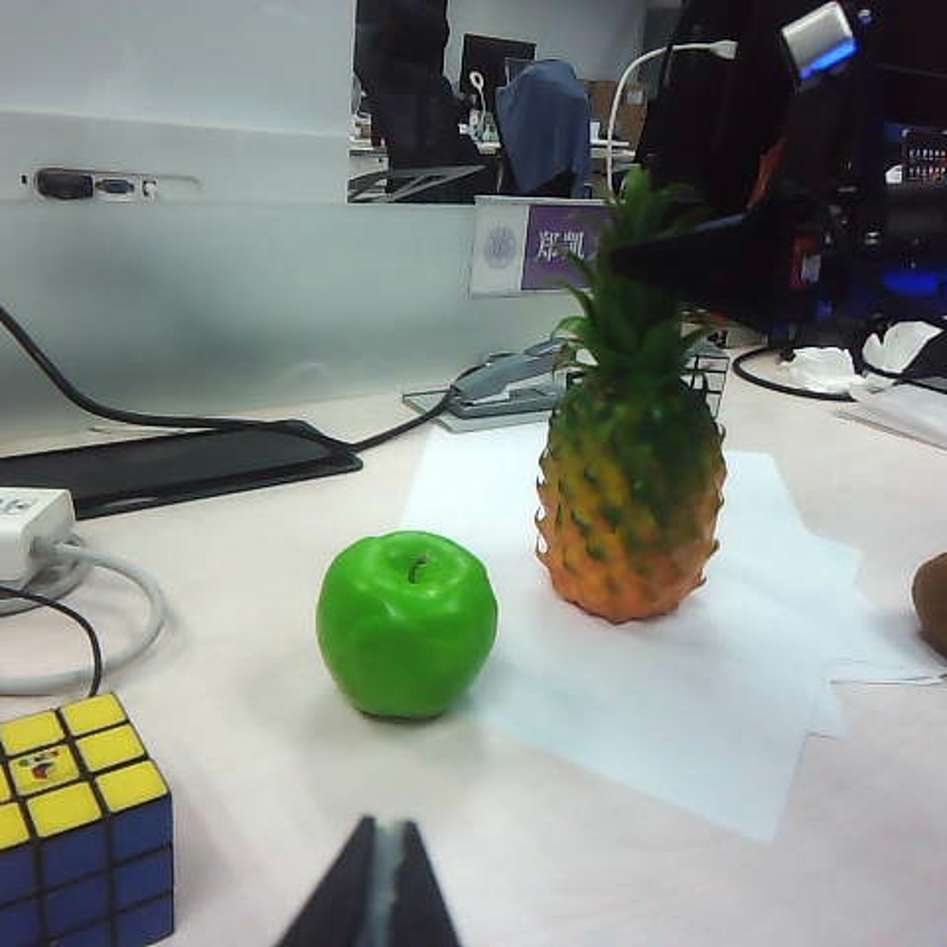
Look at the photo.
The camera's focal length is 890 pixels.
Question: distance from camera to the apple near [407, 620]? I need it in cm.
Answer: I'd say 36.2cm.

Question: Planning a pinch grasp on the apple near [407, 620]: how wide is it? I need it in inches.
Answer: 3.0in wide.

